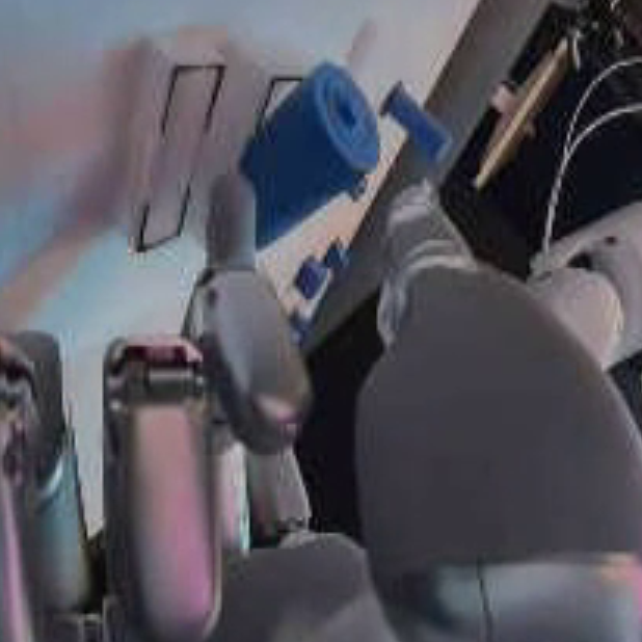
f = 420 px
- How far are the surface at (98,322) and the surface at (57,194) from each other, in cm? Round it. Digits only.
= 6
- Tell me the distance between the camera and the surface at (213,14). (Unit: cm) Round it. Digits only.
= 11
- Locate a blue block and estimate the distance from the camera (cm). Answer n/a if you can't see it.
= (319,148), 12 centimetres
